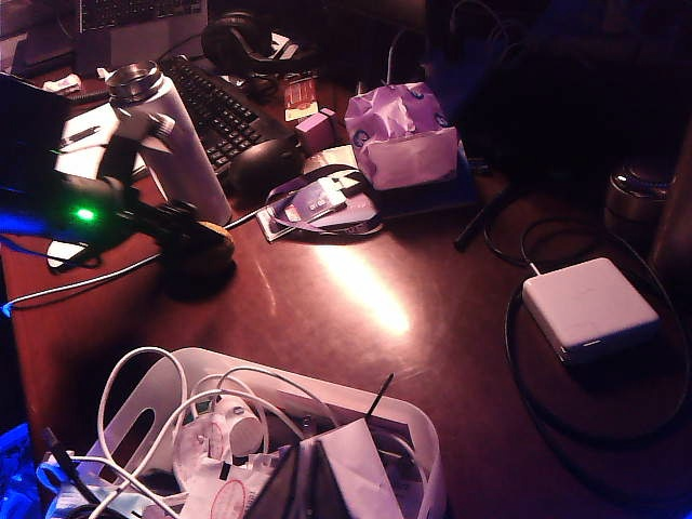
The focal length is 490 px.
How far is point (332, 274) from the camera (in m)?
0.532
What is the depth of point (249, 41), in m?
0.855
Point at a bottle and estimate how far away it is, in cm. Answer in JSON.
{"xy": [141, 89], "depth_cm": 49.5}
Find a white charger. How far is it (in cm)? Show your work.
Location: (585, 305)
Endpoints: (540, 326), (636, 292)
Apparent size = sqrt((636 - 540)^2 + (326 - 292)^2) = 102 px
True size: about 8.2 cm
Depth = focal length * true size / apparent size = 490 * 8.2 / 102 = 39.4 cm
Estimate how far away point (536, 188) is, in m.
0.562
